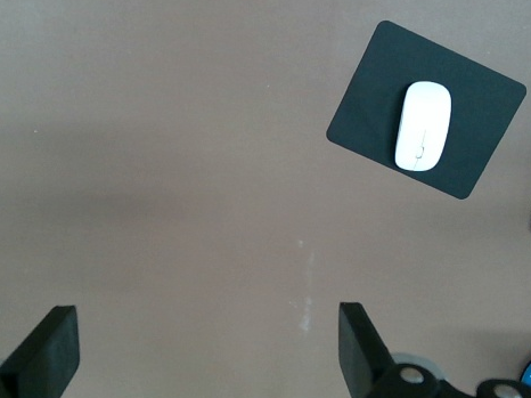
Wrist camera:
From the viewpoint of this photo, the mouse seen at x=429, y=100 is 53.0 centimetres away.
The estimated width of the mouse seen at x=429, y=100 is 5.8 centimetres.
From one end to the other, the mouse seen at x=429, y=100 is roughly 11.0 centimetres.
